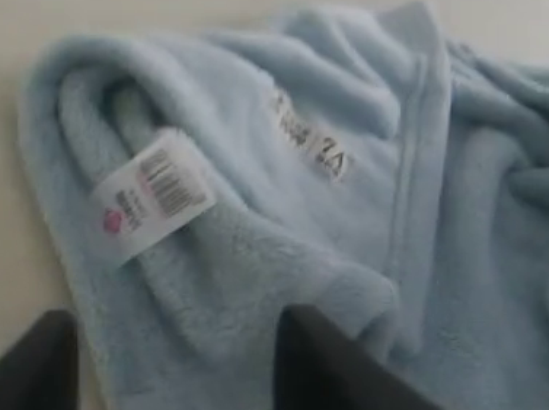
Question: Tracing a straight line with your finger from the barcode tag at pixel (159, 191) toward the small white label at pixel (318, 143), do you move right or left?
A) right
B) left
Answer: A)

Question: If something were placed exactly halfway between the small white label at pixel (318, 143) and the barcode tag at pixel (159, 191), would it appear to the left of the small white label at pixel (318, 143)?
A) yes
B) no
Answer: A)

Question: To move the towel at pixel (424, 189) away from the middle of the image, do I slide it left or right?
A) right
B) left
Answer: A)

Question: Ignoring the half of the frame that the part of the towel at pixel (424, 189) is in, which half remains to look at, left or right?
A) left
B) right
Answer: A)

